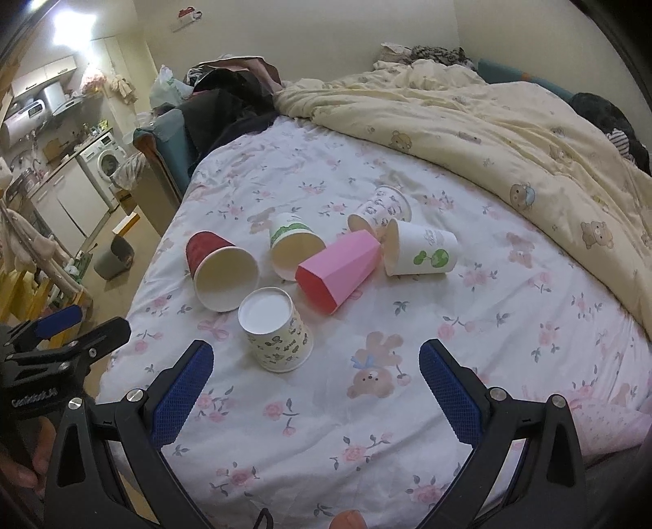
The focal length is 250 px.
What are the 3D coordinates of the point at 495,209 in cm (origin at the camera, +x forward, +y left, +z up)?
(33.1, -29.9, 10.2)

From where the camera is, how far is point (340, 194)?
450 mm

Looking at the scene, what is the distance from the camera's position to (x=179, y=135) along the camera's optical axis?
0.543 m

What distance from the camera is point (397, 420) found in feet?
0.615

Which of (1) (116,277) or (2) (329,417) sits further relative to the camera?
(1) (116,277)

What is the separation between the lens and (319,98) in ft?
2.234

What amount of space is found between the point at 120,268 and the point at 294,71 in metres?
1.599

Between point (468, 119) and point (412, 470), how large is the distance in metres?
0.689

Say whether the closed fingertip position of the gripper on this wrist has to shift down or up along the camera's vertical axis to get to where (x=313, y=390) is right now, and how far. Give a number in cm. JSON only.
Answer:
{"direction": "down", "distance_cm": 8.4}

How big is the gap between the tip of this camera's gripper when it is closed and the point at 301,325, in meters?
0.118

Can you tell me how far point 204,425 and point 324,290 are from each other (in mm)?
198

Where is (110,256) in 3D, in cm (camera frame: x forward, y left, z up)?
(112.6, 122.3, 8.5)

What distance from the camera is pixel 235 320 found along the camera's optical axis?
0.306m

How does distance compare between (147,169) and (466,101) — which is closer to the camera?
(466,101)

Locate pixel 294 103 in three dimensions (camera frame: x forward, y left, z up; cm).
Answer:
(79.2, 7.8, 62.9)

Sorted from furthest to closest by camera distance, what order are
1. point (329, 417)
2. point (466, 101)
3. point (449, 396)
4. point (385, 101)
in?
point (466, 101)
point (385, 101)
point (329, 417)
point (449, 396)

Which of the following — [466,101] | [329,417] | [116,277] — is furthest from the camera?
[116,277]

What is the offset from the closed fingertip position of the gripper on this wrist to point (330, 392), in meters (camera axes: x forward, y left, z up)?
(0.098, -0.013, -0.083)

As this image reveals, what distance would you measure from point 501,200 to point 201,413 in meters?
0.547

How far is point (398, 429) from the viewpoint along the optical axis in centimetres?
18.0

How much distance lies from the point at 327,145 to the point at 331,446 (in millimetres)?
626

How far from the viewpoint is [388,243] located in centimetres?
29.8

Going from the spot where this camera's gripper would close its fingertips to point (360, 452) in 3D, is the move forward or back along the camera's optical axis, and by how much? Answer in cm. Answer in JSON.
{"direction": "forward", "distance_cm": 4.1}

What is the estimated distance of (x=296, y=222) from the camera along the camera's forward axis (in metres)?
0.320

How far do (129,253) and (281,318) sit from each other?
1558 millimetres

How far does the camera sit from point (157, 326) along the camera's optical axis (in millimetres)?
299

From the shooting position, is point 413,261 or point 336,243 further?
point 336,243
